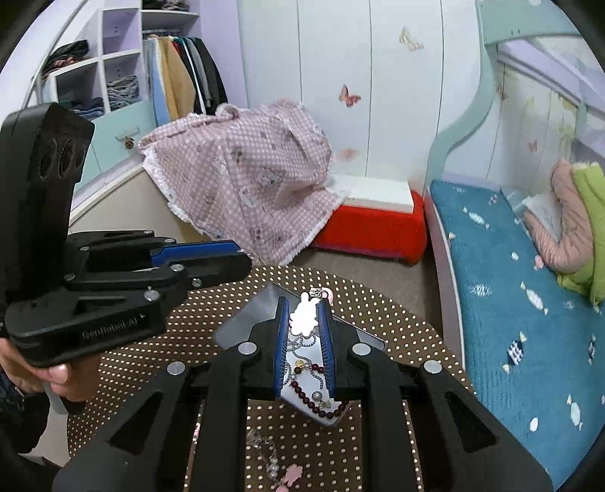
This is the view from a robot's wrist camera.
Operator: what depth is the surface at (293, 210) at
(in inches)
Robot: 46.1 inches
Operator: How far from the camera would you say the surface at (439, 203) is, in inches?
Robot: 40.9 inches
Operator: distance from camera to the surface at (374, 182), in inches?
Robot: 50.8 inches
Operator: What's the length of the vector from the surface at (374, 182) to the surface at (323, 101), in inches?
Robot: 22.2 inches
